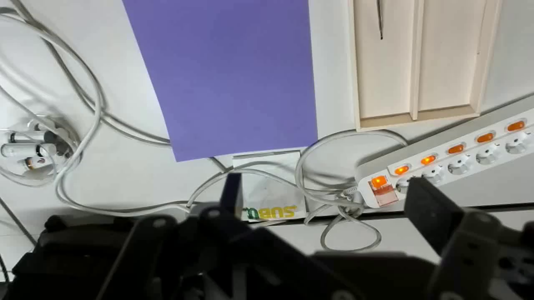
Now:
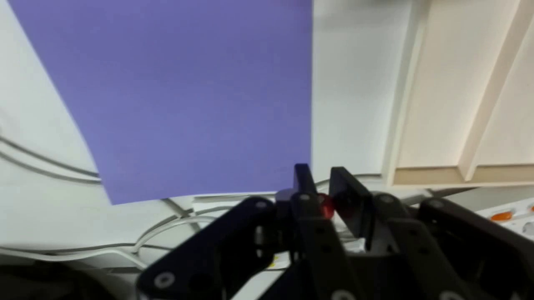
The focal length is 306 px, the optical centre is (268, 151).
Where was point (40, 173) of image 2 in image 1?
[130, 141]
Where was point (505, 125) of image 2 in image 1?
[436, 80]
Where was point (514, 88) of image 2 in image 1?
[434, 53]
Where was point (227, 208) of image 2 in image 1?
[257, 163]
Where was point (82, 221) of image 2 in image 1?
[153, 180]
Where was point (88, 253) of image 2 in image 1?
[155, 209]
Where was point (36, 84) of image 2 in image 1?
[136, 76]
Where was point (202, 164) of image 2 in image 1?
[237, 127]
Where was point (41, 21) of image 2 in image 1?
[145, 36]
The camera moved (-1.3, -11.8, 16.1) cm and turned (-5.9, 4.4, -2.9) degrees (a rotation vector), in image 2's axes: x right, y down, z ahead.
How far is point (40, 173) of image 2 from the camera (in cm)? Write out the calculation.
In image 1: (130, 141)
Lens distortion: small
Without the rotation = (130, 141) rotated by (5.9, -4.4, 2.9) degrees = (101, 100)
Disparity in y = 100 - 173 = -73 px
Pixels from centre = 100 - 151 = -51 px
Depth = (focal length × move down - pixels from centre × move ahead) / disparity = (306 × (-11.8) - (-51) × 16.1) / (-73) = (-3610.8 - (-821.1)) / (-73) = -2789.7 / (-73) = 38.2 cm
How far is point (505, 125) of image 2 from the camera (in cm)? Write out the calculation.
In image 1: (436, 80)
Lens distortion: small
Without the rotation = (436, 80) rotated by (5.9, -4.4, 2.9) degrees = (415, 57)
Disparity in x = 415 - 505 = -90 px
Pixels from centre = 415 - 268 = 147 px
Depth = (focal length × move right - pixels from centre × move ahead) / disparity = (306 × (-1.3) - 147 × 16.1) / (-90) = (-397.8 - 2366.7) / (-90) = -2764.5 / (-90) = 30.7 cm
